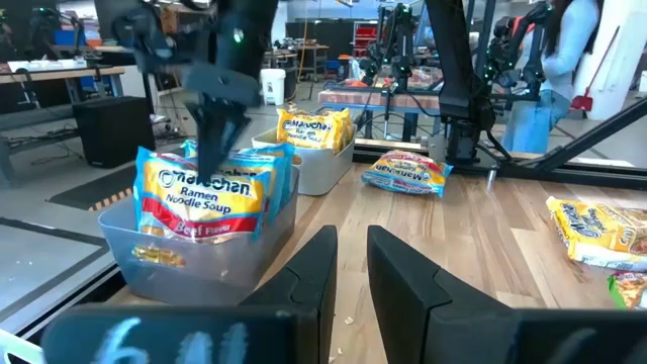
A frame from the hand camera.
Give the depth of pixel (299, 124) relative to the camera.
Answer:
584 mm
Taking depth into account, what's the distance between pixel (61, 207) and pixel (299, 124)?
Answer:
2513 mm
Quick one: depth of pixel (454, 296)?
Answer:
62 mm
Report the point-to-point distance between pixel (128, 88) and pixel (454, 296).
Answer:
4566 mm
